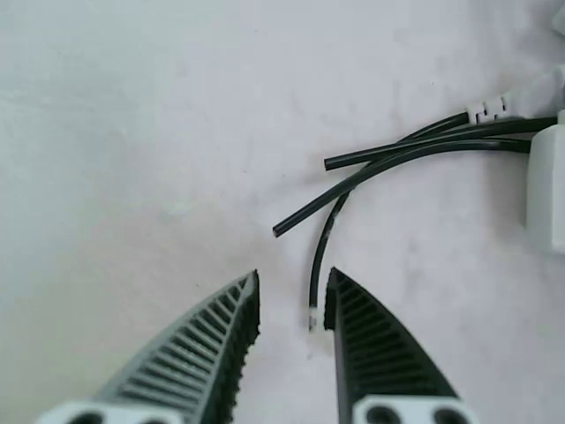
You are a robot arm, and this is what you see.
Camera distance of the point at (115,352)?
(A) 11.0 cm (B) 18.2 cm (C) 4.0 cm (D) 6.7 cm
B
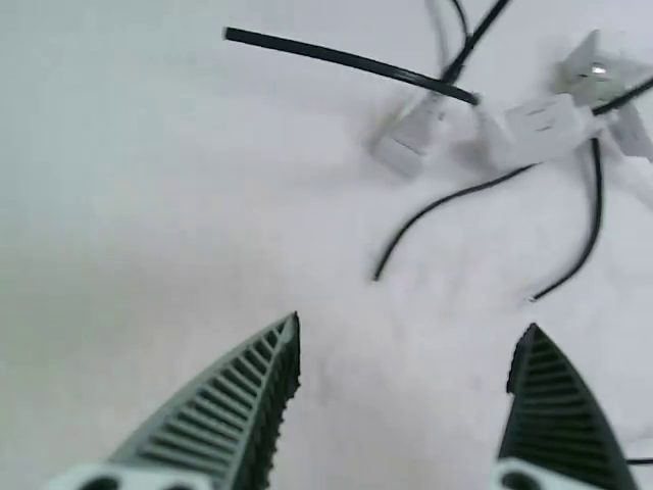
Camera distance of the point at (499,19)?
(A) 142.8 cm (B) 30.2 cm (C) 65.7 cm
B
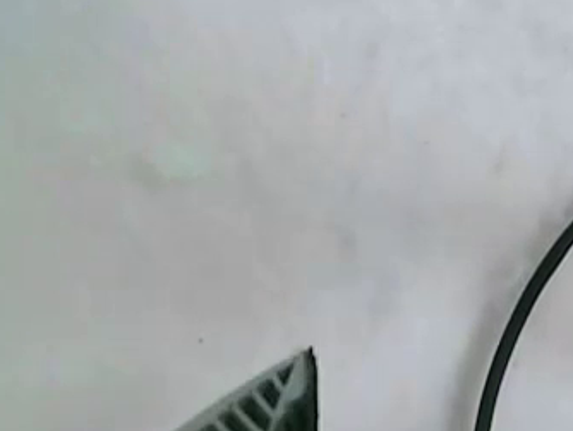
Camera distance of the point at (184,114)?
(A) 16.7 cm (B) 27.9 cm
A
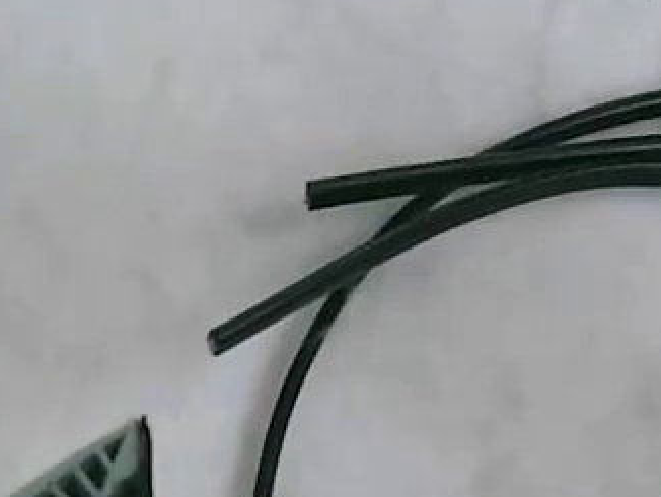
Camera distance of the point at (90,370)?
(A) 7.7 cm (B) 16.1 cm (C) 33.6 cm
B
